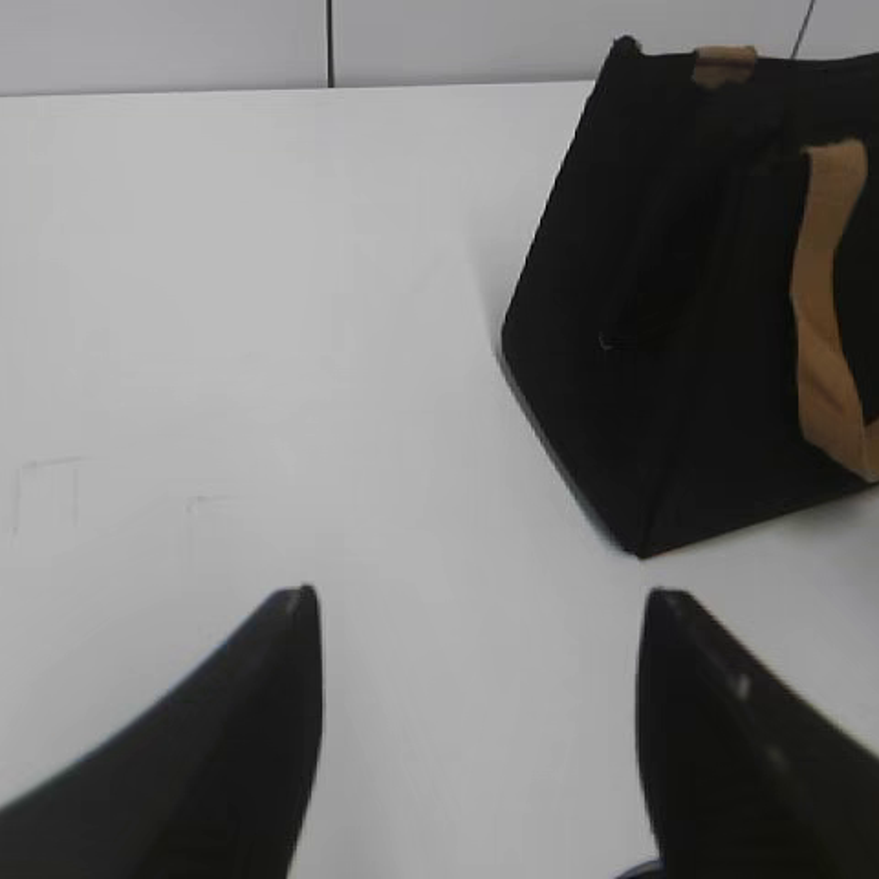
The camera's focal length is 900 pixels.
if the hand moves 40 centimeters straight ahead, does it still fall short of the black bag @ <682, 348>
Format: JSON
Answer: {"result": false}
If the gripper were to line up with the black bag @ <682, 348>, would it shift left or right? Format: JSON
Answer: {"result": "right"}
